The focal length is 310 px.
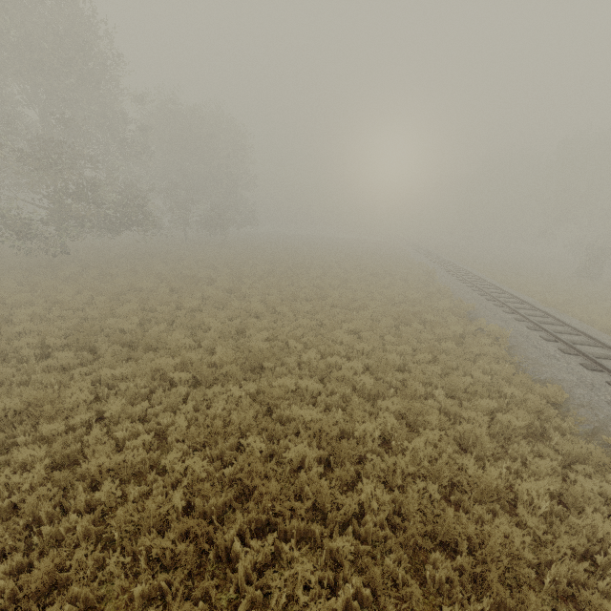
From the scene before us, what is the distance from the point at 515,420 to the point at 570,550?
286 cm

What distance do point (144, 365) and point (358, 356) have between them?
674cm

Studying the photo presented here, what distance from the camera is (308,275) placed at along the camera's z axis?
22812mm

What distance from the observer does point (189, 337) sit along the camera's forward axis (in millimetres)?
11148

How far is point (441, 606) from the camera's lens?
414 centimetres

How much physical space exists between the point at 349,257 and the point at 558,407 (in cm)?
2831

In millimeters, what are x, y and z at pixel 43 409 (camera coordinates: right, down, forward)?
(-5522, 2183, 6438)

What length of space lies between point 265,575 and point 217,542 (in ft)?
2.70

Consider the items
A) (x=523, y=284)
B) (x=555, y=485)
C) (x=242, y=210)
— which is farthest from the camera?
(x=242, y=210)

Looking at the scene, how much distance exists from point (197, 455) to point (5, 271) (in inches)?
801

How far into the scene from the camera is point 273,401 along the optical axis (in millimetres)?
7762

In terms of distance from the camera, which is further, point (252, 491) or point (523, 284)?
point (523, 284)

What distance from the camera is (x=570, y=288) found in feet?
76.4

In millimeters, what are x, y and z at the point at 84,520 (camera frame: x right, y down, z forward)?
(-3326, 3240, 4598)

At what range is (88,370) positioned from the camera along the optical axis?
879 cm

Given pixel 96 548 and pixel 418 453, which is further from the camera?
pixel 418 453

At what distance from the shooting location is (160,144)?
107ft

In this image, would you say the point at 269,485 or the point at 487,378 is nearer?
the point at 269,485

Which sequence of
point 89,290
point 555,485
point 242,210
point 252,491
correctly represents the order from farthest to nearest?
point 242,210 → point 89,290 → point 555,485 → point 252,491

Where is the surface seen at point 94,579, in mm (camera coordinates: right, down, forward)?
(-2890, 3752, 4176)

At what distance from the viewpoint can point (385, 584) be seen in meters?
4.27
